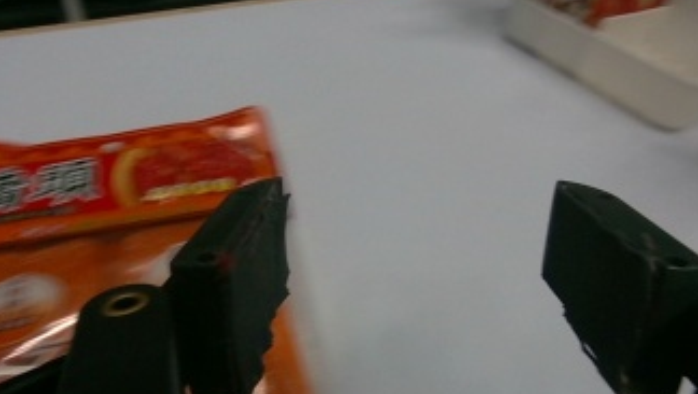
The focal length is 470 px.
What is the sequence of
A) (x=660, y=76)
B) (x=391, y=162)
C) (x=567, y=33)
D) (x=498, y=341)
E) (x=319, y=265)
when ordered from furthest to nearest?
(x=567, y=33) → (x=660, y=76) → (x=391, y=162) → (x=319, y=265) → (x=498, y=341)

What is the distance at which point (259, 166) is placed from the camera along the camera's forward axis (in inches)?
11.51

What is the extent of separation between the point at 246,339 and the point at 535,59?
48.8 centimetres

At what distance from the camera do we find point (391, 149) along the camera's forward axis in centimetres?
34.1

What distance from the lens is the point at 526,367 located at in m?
0.228

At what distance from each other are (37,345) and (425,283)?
0.588 ft

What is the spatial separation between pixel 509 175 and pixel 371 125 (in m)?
0.110

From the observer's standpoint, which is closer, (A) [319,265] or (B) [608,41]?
(A) [319,265]

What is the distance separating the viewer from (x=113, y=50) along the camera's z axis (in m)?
0.394

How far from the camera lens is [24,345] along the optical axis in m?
0.189

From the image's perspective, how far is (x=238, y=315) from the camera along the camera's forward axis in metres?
0.073

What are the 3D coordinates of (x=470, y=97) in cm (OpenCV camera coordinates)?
(10.8, -8.8, 40.9)

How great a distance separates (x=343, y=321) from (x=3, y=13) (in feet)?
6.297

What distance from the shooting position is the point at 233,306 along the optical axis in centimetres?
7.1

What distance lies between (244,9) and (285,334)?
37.3cm

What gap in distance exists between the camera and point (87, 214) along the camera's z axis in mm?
254

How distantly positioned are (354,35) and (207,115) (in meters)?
0.192

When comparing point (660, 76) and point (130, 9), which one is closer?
point (660, 76)

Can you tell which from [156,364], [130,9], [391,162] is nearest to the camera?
[156,364]

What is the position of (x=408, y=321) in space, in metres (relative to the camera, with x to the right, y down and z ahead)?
(0.031, 0.064, 0.240)

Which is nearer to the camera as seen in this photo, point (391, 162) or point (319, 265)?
point (319, 265)

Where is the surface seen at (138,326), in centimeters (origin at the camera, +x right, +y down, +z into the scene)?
(-2.8, 1.7, 6.4)

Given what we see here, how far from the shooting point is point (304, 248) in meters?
0.267
